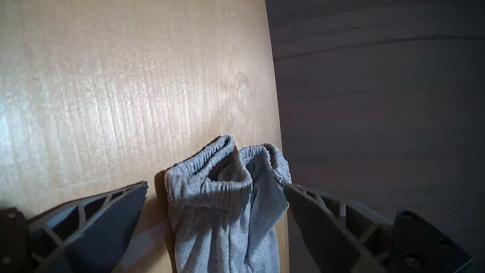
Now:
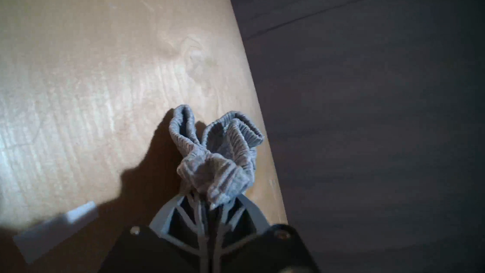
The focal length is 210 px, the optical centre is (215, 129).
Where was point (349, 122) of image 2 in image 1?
[354, 157]
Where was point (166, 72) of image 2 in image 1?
[224, 104]
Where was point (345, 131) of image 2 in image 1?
[349, 165]
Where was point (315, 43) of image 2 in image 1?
[333, 78]
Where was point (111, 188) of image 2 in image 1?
hidden
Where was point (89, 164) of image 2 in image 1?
hidden
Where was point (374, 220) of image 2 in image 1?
hidden
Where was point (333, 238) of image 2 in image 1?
hidden
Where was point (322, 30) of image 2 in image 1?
[341, 66]
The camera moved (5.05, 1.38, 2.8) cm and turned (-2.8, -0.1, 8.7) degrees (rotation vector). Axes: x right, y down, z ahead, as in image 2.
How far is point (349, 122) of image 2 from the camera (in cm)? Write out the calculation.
Match in image 1: (354, 157)
Lens distortion: too large to triangulate
Depth by eye ≈ 78.4 cm
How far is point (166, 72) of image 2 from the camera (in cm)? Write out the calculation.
Match in image 1: (224, 104)
Lens distortion: small
With the camera's turn undone = (224, 104) rotated by (2.8, 0.1, -8.7) degrees = (220, 92)
Disparity in x = 220 - 166 = 54 px
Pixels from centre = 220 - 215 = 5 px
Depth = (focal length · move right - pixels from centre · move ahead) / disparity = (210 · 5.05 - 5 · 2.8) / 54 = (1060.5 - 14) / 54 = 1046.5 / 54 = 19.4 cm
